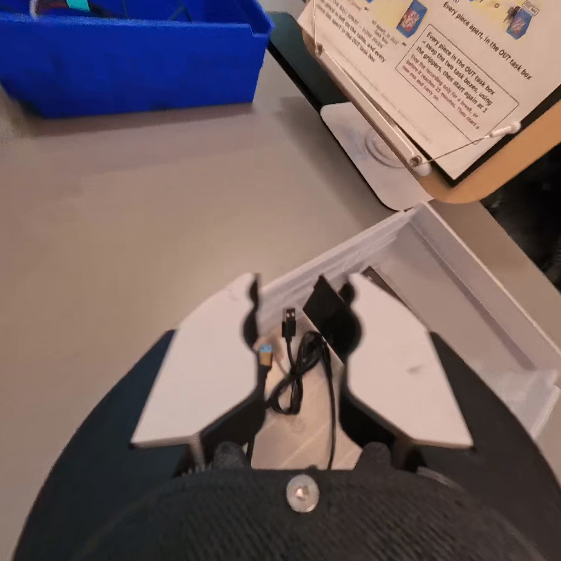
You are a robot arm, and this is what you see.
more distant of the point at (224, 103) / the point at (118, 83) ... the point at (224, 103)
lens-to-point at (309, 82) distance ... 20.3 inches
farther from lens, the point at (365, 190) or the point at (423, 304) ... the point at (365, 190)
lens-to-point at (390, 343) distance ... 3.3 inches
distance from the point at (265, 79) to the point at (365, 190) ... 10.0 inches
